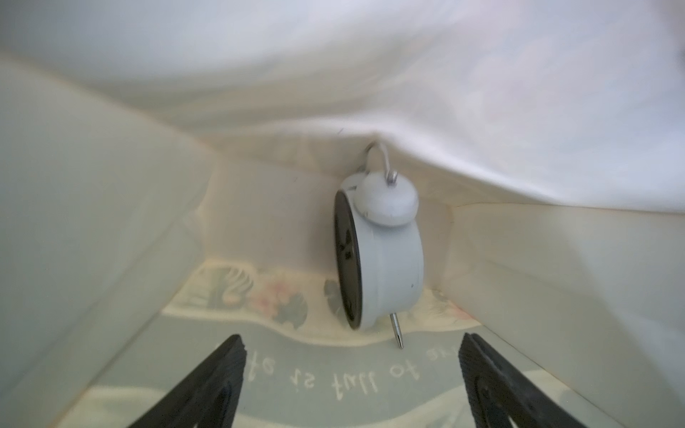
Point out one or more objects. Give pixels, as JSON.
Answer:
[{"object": "canvas bag", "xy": [92, 222]}]

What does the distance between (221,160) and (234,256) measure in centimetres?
10.0

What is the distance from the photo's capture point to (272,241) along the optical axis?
0.28 m

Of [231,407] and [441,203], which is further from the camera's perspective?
[441,203]

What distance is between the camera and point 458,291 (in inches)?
13.09

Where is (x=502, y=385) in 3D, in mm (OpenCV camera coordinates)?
(46, 49, 72)

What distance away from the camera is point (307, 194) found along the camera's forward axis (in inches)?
11.01

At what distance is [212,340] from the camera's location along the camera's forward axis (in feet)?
0.82

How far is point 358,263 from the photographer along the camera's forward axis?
0.664 feet

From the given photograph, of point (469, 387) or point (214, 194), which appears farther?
point (214, 194)

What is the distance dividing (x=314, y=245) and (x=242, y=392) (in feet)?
0.48

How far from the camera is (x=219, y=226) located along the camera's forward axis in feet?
0.86

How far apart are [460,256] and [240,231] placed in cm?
28.3

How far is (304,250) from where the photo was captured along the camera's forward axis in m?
0.28

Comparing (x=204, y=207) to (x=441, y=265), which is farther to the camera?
(x=441, y=265)

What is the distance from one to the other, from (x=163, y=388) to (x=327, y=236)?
199 millimetres

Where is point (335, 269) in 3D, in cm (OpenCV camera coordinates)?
(-1.6, 6.6, 29.4)

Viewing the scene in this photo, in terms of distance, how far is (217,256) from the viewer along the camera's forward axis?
26.6cm
